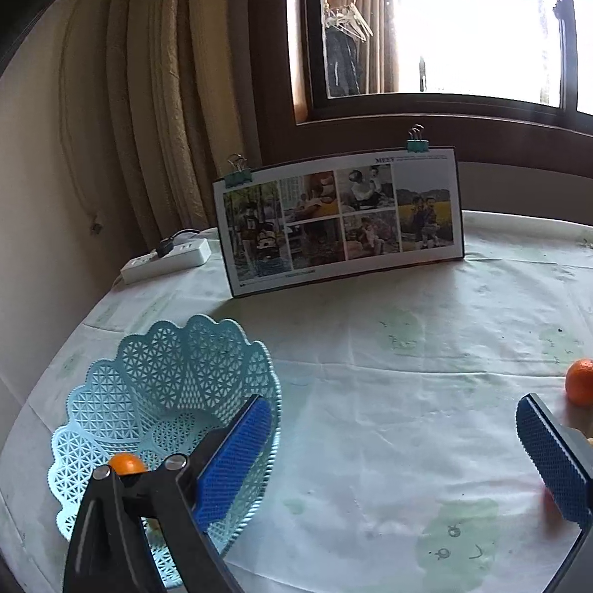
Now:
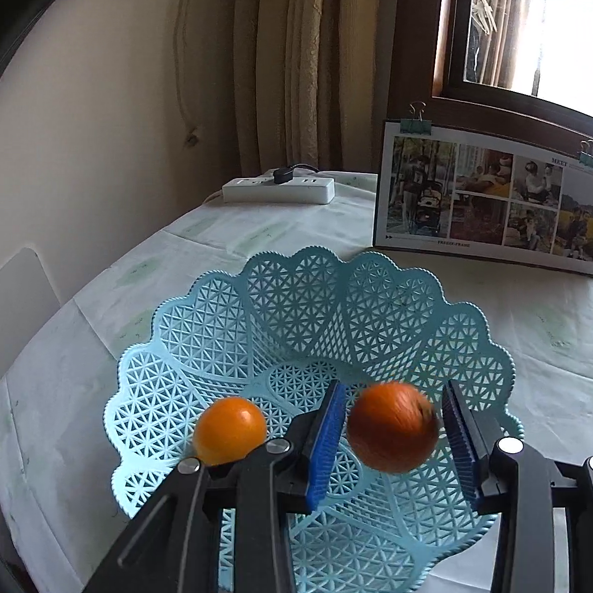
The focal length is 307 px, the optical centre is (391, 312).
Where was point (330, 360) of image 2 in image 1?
[191, 410]
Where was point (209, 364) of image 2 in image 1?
[112, 432]
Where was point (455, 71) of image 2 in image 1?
[317, 92]
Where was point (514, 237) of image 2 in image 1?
[356, 248]
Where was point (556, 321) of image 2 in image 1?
[402, 321]
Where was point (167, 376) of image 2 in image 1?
[85, 446]
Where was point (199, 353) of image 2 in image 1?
[103, 425]
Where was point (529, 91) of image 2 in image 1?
[417, 85]
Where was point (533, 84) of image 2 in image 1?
[420, 76]
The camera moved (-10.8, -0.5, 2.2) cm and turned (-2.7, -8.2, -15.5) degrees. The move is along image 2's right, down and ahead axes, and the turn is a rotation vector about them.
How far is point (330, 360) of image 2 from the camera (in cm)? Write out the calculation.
Same point in image 1: (191, 410)
Lens distortion: too large to triangulate
Depth ≈ 20.9 cm
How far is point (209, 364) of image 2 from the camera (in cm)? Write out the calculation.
Same point in image 1: (112, 432)
Lens distortion: too large to triangulate
Depth ≈ 17.6 cm
